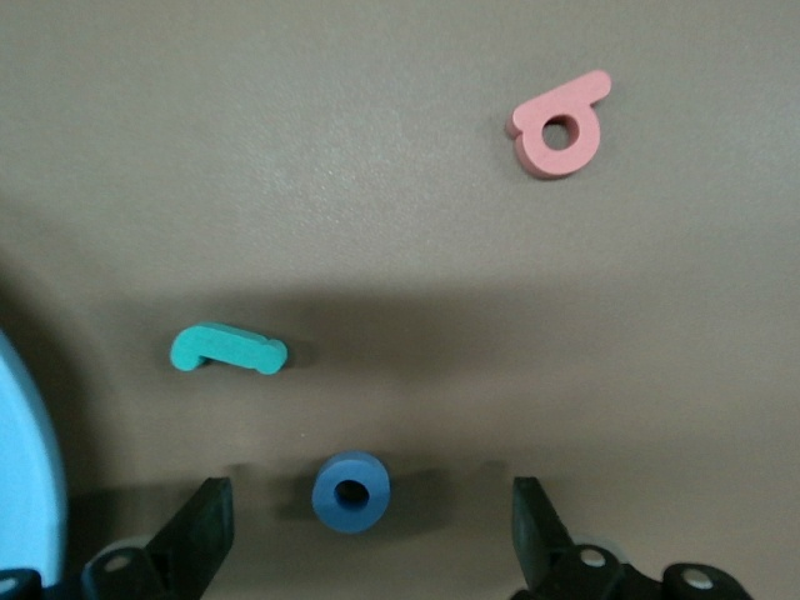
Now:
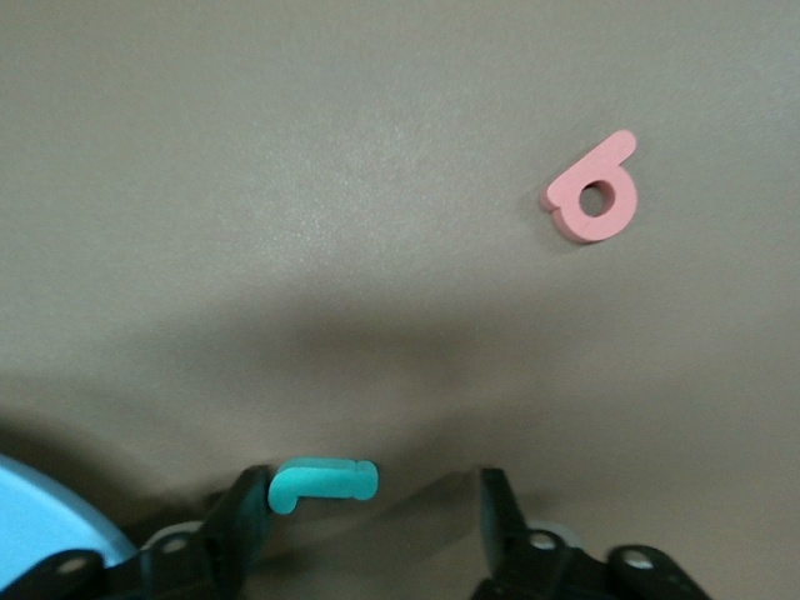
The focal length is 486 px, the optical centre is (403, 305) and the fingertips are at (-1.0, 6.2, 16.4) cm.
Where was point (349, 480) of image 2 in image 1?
[255, 351]
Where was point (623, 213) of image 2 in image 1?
[583, 152]
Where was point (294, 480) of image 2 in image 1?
[198, 338]
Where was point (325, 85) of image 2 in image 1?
out of view
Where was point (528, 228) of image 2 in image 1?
[486, 149]
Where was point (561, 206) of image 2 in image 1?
[524, 133]
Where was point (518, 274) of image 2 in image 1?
[468, 193]
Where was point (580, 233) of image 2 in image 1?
[538, 164]
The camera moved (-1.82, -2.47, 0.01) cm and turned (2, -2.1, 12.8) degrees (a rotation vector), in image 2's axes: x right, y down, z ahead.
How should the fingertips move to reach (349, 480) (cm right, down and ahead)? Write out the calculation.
Match in image 1: (255, 351)
Lens distortion: small
Without the rotation = (255, 351) rotated by (-2, 2.1, -12.8) degrees = (289, 397)
Shift in y = 397 - 480 = -83 px
Pixels from centre = 397 - 305 = 92 px
Depth = (focal length * move down - pixels from centre * move ahead) / shift = (486 * (-2.47) - 92 * 0.01) / (-83) = (-1200.42 - 0.92) / (-83) = -1201.34 / (-83) = 14.5 cm
Right of the camera = (x - centre x) * depth / focal length = (349 - 403) * 14.5 / 486 = -1.6 cm
Down from the camera = (y - centre y) * depth / focal length = (480 - 305) * 14.5 / 486 = 5.2 cm
Offset = (right, down, depth) - fingertips = (-1.6, 5.2, 14.5) - (-1.0, 6.2, 16.4) = (-0.6, -1.0, -1.9) cm
Between the fingers? maybe
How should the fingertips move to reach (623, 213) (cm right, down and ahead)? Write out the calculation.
Match in image 1: (583, 152)
Lens distortion: small
Without the rotation = (583, 152) rotated by (-2, 2.1, -12.8) degrees = (564, 131)
Shift in y = 131 - 213 = -82 px
Pixels from centre = 131 - 305 = -174 px
Depth = (focal length * move down - pixels from centre * move ahead) / shift = (486 * (-2.47) - (-174) * 0.01) / (-82) = (-1200.42 - (-1.74)) / (-82) = -1198.68 / (-82) = 14.6 cm
Right of the camera = (x - centre x) * depth / focal length = (623 - 403) * 14.6 / 486 = 6.6 cm
Down from the camera = (y - centre y) * depth / focal length = (213 - 305) * 14.6 / 486 = -2.8 cm
Offset = (right, down, depth) - fingertips = (6.6, -2.8, 14.6) - (-1.0, 6.2, 16.4) = (7.6, -9.0, -1.8) cm
Between the fingers? no
